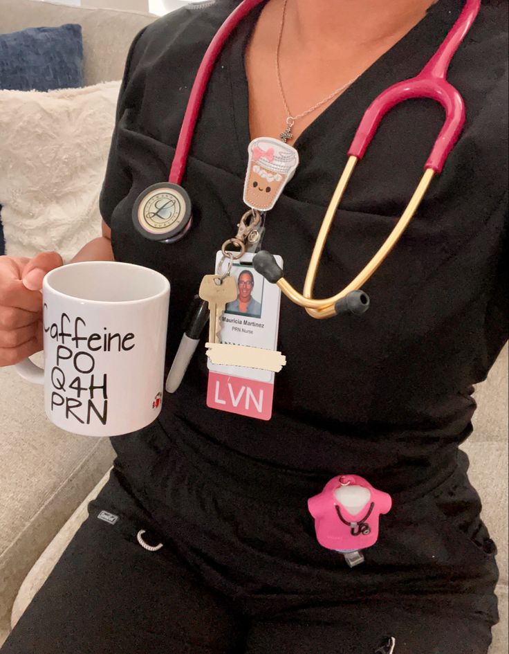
**I need the actual distance from the gold stethoscope binaural tubing at (321, 239) to the pink scrub-top hand sanitizer holder at (348, 515), not the on-screen one. (in centimeters) Just the number.**
20.7

**Give me the range from the camera to the black pen. (in centimeters) Just the number.**
56.6

**Give an estimate of the distance between the black pen at (188, 342) and the id badge at (250, 333). (in centimeters) Just the number.**
4.8

**Estimate the camera's range to the gold stethoscope binaural tubing at (321, 239). (in centimeters) Just the number.**
51.1

